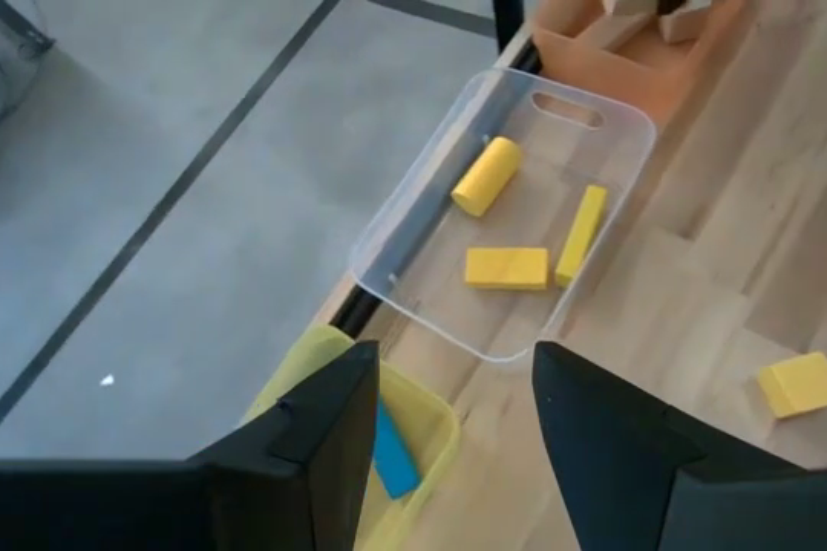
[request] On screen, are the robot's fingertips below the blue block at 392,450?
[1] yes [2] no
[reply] [2]
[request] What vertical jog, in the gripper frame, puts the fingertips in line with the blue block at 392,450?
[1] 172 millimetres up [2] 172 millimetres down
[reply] [2]
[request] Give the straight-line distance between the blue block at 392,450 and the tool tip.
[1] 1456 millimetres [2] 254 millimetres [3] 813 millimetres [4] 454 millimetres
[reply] [2]
